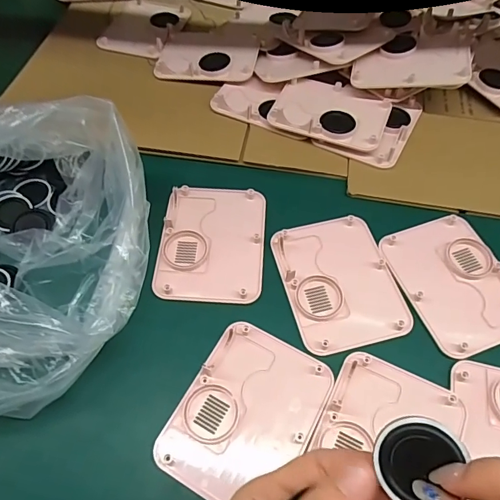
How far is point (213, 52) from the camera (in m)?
0.54
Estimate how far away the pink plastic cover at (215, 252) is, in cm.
40.4
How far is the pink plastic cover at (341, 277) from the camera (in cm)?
38.3
